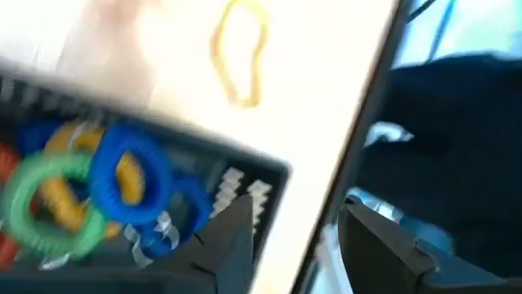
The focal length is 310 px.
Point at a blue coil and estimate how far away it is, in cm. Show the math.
Position in the image: (122, 139)
Endpoints: (118, 222), (144, 134)
Apparent size = sqrt((144 - 118)^2 + (222 - 134)^2) = 92 px
Physical size: about 4.0 cm
Depth = focal length * physical size / apparent size = 310 * 4.0 / 92 = 13.5 cm
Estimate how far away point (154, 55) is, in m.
0.161
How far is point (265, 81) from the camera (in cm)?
20.9
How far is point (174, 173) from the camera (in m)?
0.177
